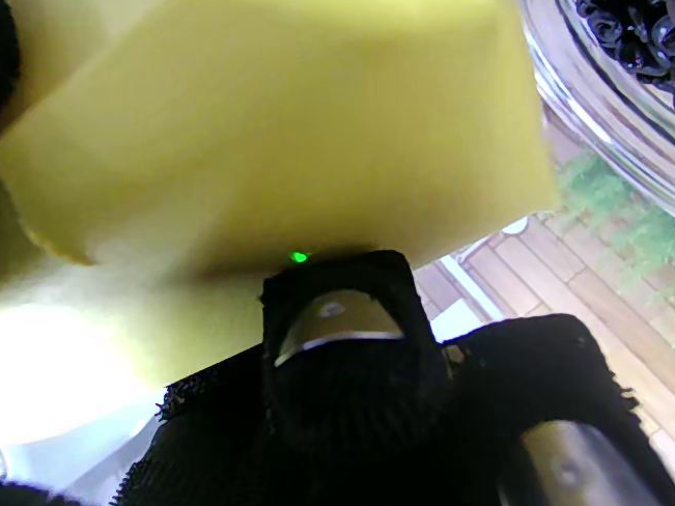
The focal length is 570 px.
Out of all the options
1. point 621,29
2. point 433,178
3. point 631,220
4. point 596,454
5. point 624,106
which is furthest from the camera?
point 631,220

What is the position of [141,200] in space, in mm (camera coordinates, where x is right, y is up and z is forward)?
(-27, 7, 76)

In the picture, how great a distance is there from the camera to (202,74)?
67 millimetres

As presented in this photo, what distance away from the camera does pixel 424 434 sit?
64 mm

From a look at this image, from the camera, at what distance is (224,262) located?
3.44 inches

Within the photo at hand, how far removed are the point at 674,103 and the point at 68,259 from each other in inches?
5.86

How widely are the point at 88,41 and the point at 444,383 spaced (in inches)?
2.28

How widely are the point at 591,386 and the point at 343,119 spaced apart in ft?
0.144

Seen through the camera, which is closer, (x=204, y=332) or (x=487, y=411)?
(x=487, y=411)

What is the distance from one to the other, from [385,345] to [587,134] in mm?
125

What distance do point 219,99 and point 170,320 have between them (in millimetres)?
41

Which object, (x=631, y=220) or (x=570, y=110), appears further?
(x=631, y=220)

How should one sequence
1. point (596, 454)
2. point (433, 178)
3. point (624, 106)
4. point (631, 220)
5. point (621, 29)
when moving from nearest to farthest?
1. point (596, 454)
2. point (433, 178)
3. point (621, 29)
4. point (624, 106)
5. point (631, 220)

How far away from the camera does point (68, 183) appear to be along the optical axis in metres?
0.072

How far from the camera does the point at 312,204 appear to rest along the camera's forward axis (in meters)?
0.084

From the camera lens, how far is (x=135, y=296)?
0.088m

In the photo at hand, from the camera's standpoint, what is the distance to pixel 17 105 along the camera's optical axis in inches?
2.67

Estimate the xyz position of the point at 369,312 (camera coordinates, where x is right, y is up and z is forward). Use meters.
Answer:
(0.004, -0.007, 0.072)

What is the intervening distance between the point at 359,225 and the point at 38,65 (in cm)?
5.0

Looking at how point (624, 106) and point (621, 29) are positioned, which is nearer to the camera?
point (621, 29)

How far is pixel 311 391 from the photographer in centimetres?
6.5

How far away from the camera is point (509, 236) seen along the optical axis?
1.997 feet

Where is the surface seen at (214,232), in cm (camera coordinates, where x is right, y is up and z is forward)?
(-1.8, 0.3, 8.3)
